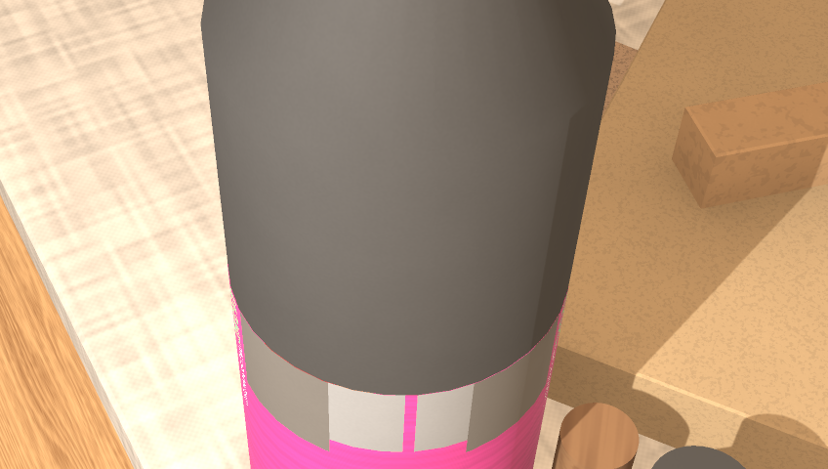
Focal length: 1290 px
(1) How far back from point 317,399 is point 813,285 along the optical axis, in cm?
Solution: 12.2
(2) distance from point 813,285 to point 767,408, in cm?
Solution: 5.6
(3) what is distance of point 376,437 to the camera
Measure in cm.
Solution: 31.6
(4) Estimate the depth separation of point 767,408 relative to point 538,262. Measure in cm.
Solution: 11.5
(5) which is nearer, point 526,452 or point 743,258
Solution: point 526,452
(6) Checking: how far is point 743,258 from point 526,452, in cm?
Solution: 12.6
